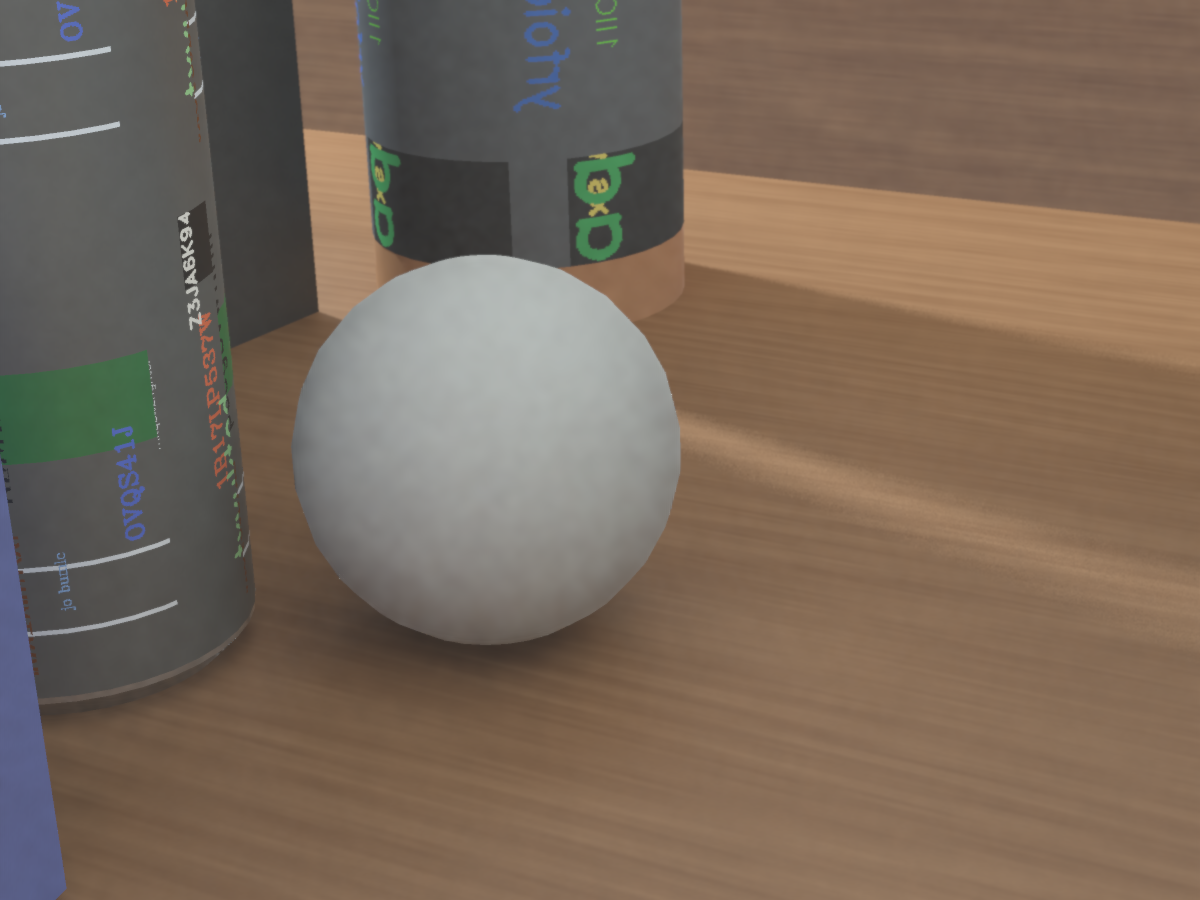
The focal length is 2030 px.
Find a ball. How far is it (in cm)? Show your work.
Pixel: (486, 450)
Opposite edges: (348, 586), (622, 313)
Apparent span = √((622 - 348)² + (586 - 313)²) = 387 px
Real span ≈ 5.5 cm
Depth = focal length · real span / apparent span = 2030 · 5.5 / 387 = 28.9 cm
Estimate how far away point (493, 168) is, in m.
0.42
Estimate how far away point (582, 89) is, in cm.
41.2
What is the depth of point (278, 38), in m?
0.42
